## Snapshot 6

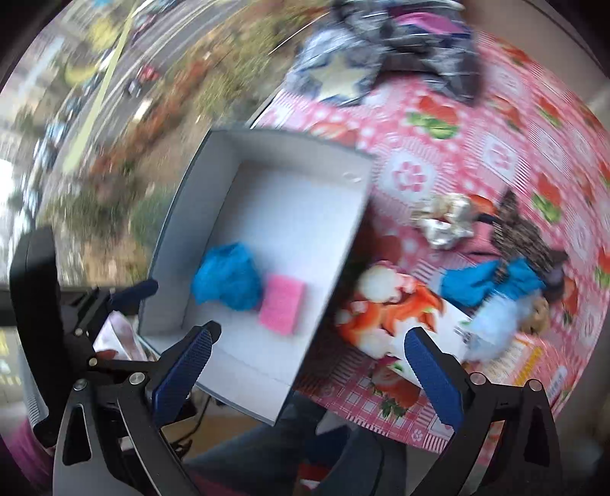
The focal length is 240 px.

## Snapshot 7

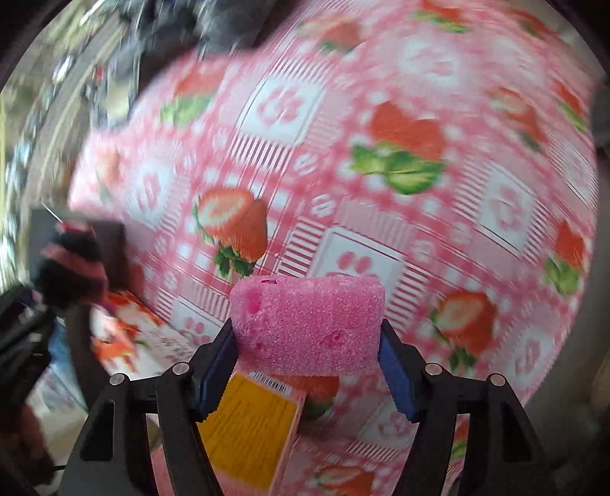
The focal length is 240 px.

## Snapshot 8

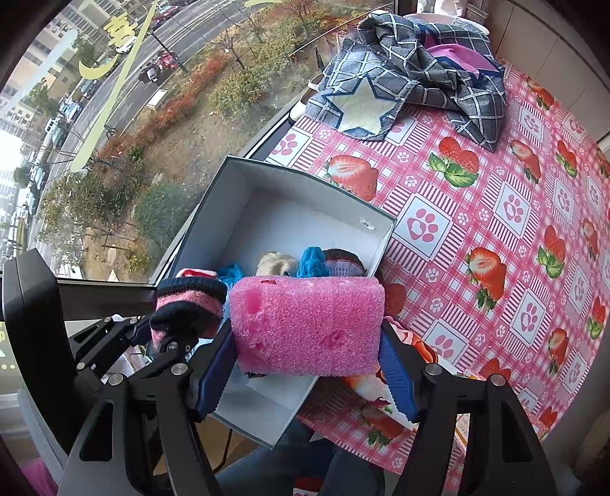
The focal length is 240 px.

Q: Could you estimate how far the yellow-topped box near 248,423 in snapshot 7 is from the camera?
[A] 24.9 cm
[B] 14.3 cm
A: [B]
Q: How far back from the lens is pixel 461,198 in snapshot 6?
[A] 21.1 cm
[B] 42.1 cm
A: [A]
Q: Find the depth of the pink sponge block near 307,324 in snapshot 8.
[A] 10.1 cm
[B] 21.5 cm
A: [A]
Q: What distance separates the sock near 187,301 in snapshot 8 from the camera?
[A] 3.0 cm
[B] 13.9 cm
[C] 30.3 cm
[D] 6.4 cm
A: [B]
